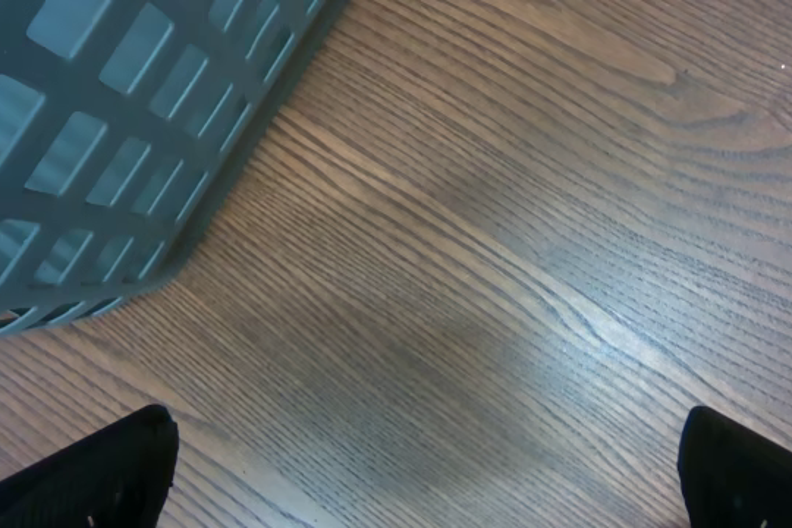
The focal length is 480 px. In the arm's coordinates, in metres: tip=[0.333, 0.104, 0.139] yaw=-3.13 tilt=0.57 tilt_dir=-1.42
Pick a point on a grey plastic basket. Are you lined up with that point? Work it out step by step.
Grey plastic basket: pixel (119, 94)
Where the gripper would land: (445, 363)
Gap right in the image ≈ -0.093 m
Gap up in the image ≈ 0.088 m
Image right, in the arm's axes = (cos(yaw), sin(yaw)) = (cos(-3.13), sin(-3.13)) = (-1.000, -0.012)
Image up, in the arm's axes = (-sin(yaw), cos(yaw)) = (0.012, -1.000)
Move = gap right × image right + gap up × image up = -0.093 × (-1.000, -0.012) + 0.088 × (0.012, -1.000) = (0.094, -0.087) m
Goal = tip + move = (0.333, 0.104) + (0.094, -0.087) = (0.427, 0.017) m
Length of the move = √(0.094² + (-0.087)²) = 0.128 m
Lined up (within 0.02 m)? 0.128 ≥ 0.02, so no
